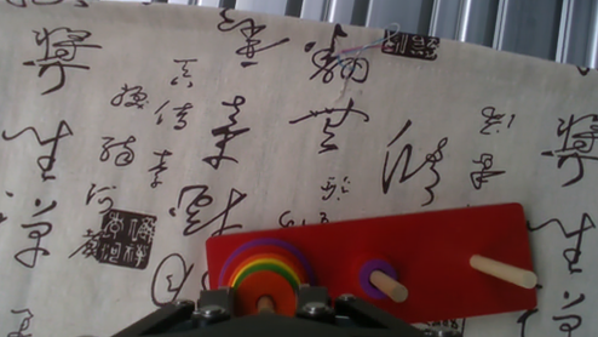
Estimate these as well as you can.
Query: Range to the spot at pixel column 581, row 115 in cm?
Result: approx. 32.6 cm
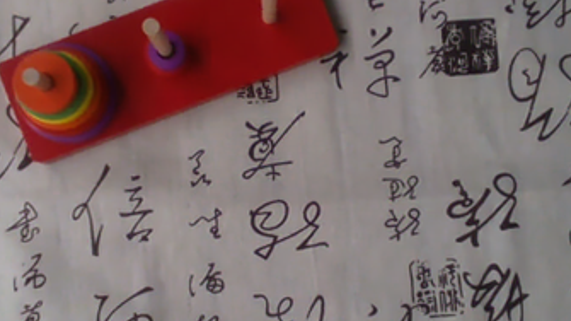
Query: Range to the spot at pixel column 128, row 33 in cm?
Result: approx. 42.1 cm
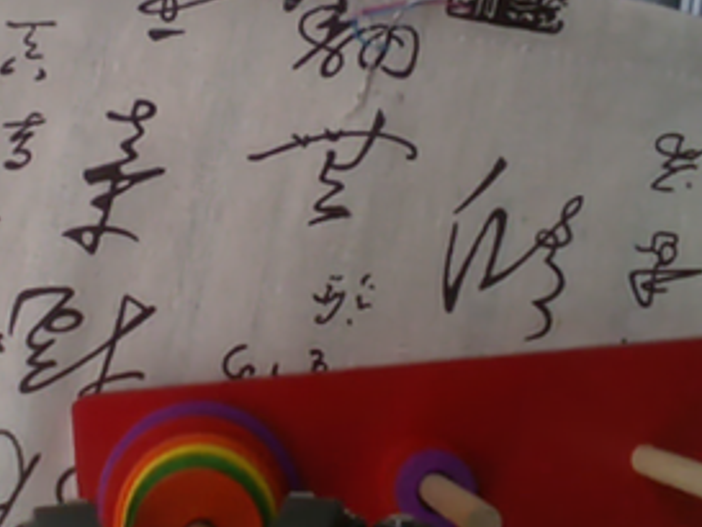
Query: Range to the spot at pixel column 394, row 240 in cm?
Result: approx. 32.3 cm
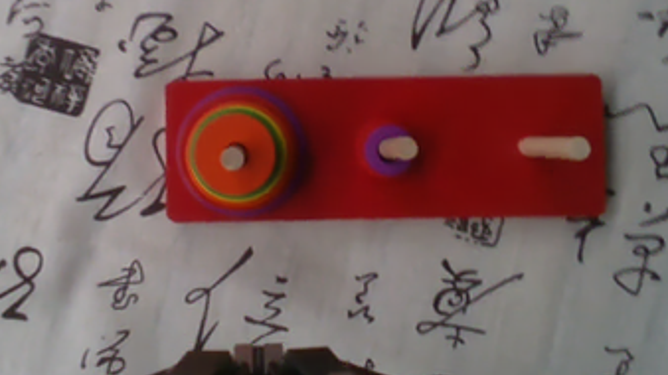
Query: Range to the spot at pixel column 214, row 139 in cm?
Result: approx. 31.9 cm
